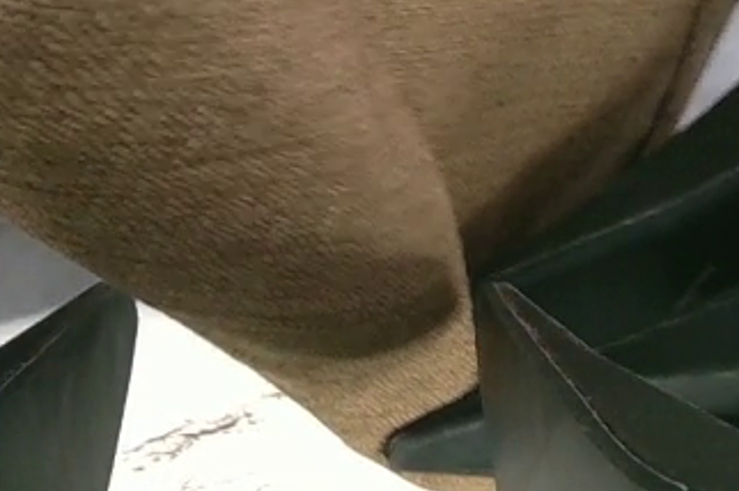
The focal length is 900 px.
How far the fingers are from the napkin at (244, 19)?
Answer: About 6.2 cm
